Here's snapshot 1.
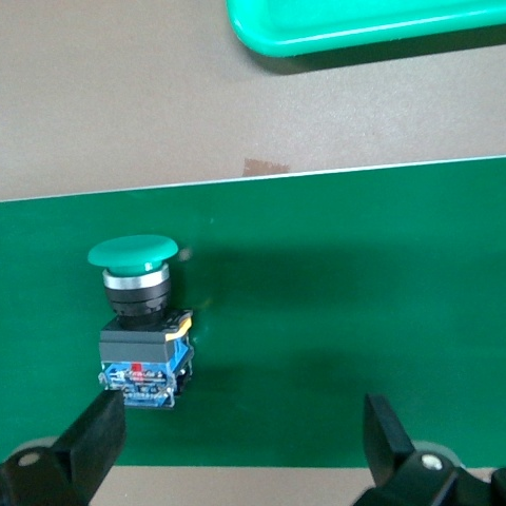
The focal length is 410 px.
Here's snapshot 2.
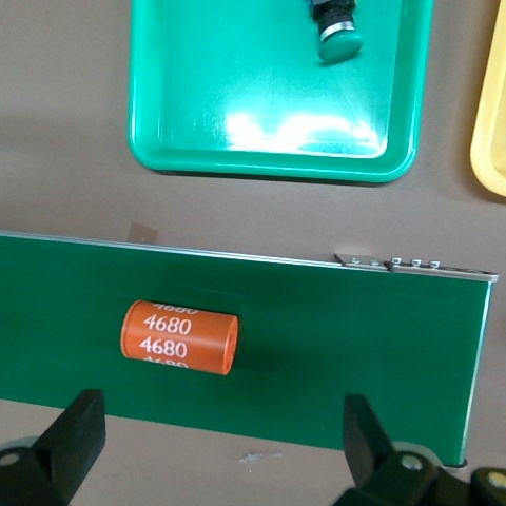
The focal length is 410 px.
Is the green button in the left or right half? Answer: right
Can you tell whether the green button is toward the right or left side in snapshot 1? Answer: left
